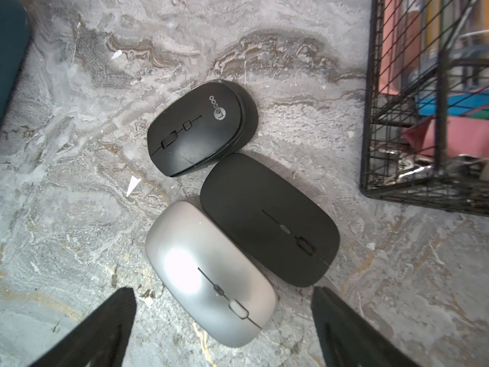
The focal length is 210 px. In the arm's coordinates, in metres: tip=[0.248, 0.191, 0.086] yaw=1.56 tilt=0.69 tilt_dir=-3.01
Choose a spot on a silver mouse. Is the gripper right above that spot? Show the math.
Silver mouse: pixel (210, 273)
Going straight down, the gripper lands at: (234, 273)
Offset right in the image ~ -0.018 m
Offset up in the image ~ 0.001 m
Image right, in the arm's axes = (cos(yaw), sin(yaw)) = (cos(1.56), sin(1.56)) = (0.011, 1.000)
Image up, in the arm's axes = (-sin(yaw), cos(yaw)) = (-1.000, 0.011)
Move = offset right * image right + offset up * image up = -0.018 * (0.011, 1.000) + 0.001 * (-1.000, 0.011) = (-0.001, -0.018) m
New position = tip + move = (0.248, 0.191) + (-0.001, -0.018) = (0.247, 0.173) m
Length of the move = sqrt((-0.001)**2 + (-0.018)**2) = 0.018 m
Lined up (within 0.02 m)? 0.018 < 0.02, so yes
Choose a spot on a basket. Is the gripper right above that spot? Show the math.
Basket: pixel (419, 198)
Going straight down, the gripper lands at: (234, 273)
Offset right in the image ~ 0.143 m
Offset up in the image ~ 0.053 m
Image right, in the arm's axes = (cos(yaw), sin(yaw)) = (cos(1.56), sin(1.56)) = (0.011, 1.000)
Image up, in the arm's axes = (-sin(yaw), cos(yaw)) = (-1.000, 0.011)
Move = offset right * image right + offset up * image up = 0.143 * (0.011, 1.000) + 0.053 * (-1.000, 0.011) = (-0.051, 0.144) m
New position = tip + move = (0.248, 0.191) + (-0.051, 0.144) = (0.197, 0.335) m
Length of the move = sqrt((-0.051)**2 + 0.144**2) = 0.153 m
Lined up (within 0.02 m)? 0.153 >= 0.02, so no
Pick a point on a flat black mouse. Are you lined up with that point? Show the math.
Flat black mouse: pixel (270, 219)
Going straight down, the gripper lands at: (234, 273)
Offset right in the image ~ 0.027 m
Offset up in the image ~ 0.036 m
Image right, in the arm's axes = (cos(yaw), sin(yaw)) = (cos(1.56), sin(1.56)) = (0.011, 1.000)
Image up, in the arm's axes = (-sin(yaw), cos(yaw)) = (-1.000, 0.011)
Move = offset right * image right + offset up * image up = 0.027 * (0.011, 1.000) + 0.036 * (-1.000, 0.011) = (-0.036, 0.027) m
New position = tip + move = (0.248, 0.191) + (-0.036, 0.027) = (0.212, 0.218) m
Length of the move = sqrt((-0.036)**2 + 0.027**2) = 0.045 m
Lined up (within 0.02 m)? 0.045 >= 0.02, so no
